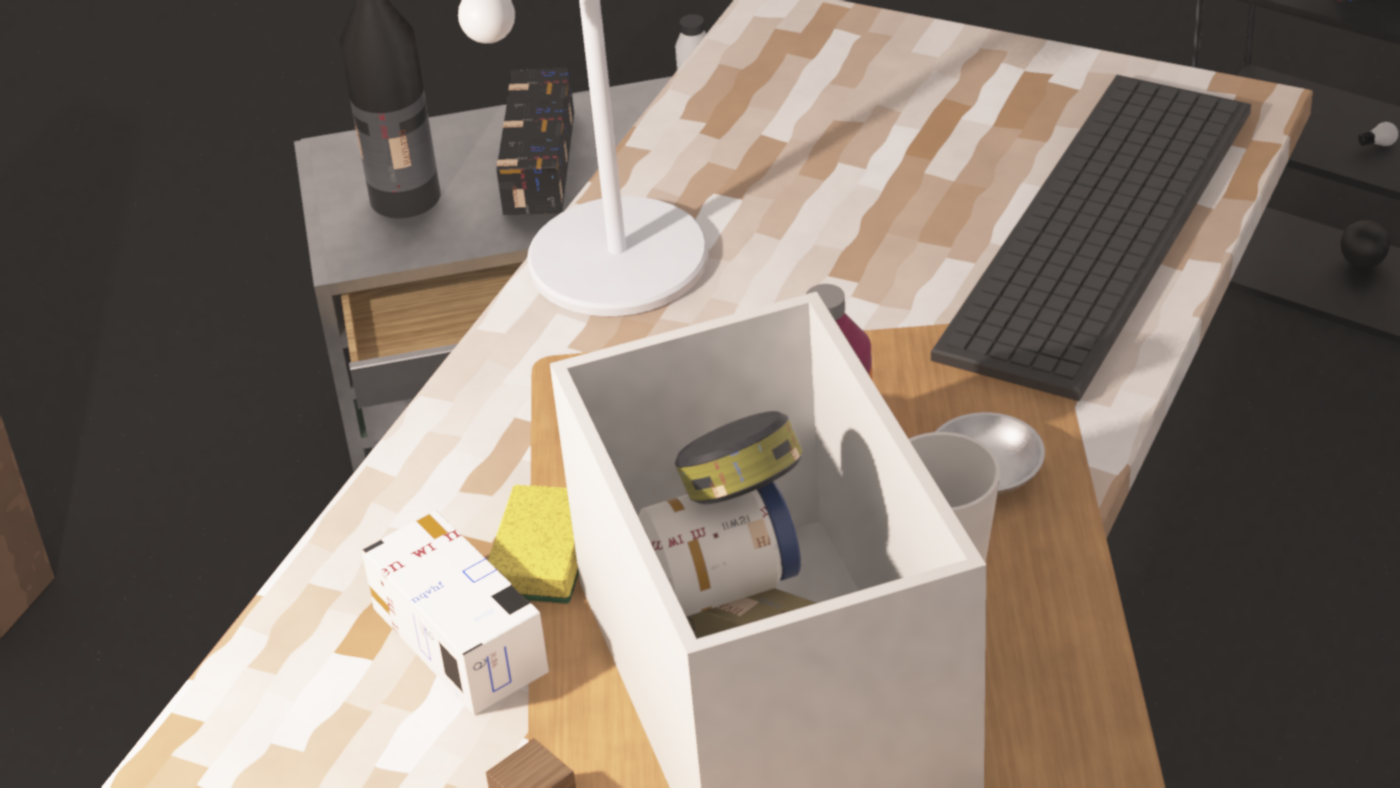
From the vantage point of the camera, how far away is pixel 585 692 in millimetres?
1843

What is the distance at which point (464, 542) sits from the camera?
187.8cm

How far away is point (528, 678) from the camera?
72.82 inches

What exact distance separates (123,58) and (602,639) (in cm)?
258.5

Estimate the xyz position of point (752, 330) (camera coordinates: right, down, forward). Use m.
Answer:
(0.037, -0.045, 1.814)

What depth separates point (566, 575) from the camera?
6.224ft

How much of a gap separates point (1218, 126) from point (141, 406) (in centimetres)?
177.0

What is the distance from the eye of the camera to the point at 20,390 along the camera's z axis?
3567mm

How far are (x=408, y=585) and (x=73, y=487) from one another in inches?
66.12

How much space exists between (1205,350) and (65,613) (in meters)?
1.550

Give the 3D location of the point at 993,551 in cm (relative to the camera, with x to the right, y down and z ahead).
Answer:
(22.2, 11.9, 192.4)

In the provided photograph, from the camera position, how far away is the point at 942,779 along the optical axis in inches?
67.96

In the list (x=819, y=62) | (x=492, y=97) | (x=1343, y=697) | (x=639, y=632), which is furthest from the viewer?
(x=492, y=97)

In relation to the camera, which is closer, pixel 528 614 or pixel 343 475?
pixel 528 614

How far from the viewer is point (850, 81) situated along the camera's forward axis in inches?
94.93

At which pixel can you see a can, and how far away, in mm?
(738, 457), 1716 mm

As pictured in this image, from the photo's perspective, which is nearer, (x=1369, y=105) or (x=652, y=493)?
(x=652, y=493)

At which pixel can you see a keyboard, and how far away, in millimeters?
[1092, 238], 2177 millimeters

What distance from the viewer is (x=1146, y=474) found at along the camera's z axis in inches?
129.36
